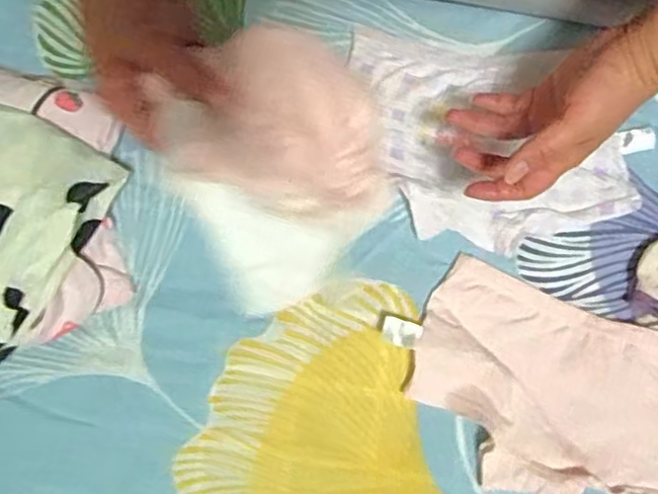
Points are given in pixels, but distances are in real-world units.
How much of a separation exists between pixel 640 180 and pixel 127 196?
43.3 cm

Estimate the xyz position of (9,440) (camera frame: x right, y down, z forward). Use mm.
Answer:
(-250, 153, 553)

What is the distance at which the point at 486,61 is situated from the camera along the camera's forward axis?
21.50 inches

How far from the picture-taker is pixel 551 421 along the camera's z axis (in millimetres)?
502

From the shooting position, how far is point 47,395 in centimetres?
55.7

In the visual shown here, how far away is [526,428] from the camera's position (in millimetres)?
506

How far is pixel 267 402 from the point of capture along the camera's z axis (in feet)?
1.762

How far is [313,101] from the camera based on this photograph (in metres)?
0.374

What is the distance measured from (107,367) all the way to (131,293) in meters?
0.063

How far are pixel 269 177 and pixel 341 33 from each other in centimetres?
28.1

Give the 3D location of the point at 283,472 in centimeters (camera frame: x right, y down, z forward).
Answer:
(-3.4, 17.8, 52.5)

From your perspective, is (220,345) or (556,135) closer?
(556,135)

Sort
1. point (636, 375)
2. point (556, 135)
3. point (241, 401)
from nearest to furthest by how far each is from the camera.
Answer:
1. point (556, 135)
2. point (636, 375)
3. point (241, 401)

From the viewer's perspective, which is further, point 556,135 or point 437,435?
point 437,435

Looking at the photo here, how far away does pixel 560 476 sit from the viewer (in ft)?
1.554

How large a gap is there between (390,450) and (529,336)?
5.80 inches

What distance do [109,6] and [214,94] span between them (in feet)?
0.218

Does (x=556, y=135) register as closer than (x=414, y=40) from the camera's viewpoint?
Yes

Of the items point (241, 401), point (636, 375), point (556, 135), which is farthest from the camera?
point (241, 401)

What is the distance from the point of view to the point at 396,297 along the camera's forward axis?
1.762 feet

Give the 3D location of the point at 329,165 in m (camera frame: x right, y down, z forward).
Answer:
(0.001, -0.046, 0.365)

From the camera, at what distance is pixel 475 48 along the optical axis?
54.8 centimetres

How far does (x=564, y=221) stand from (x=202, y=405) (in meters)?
0.335
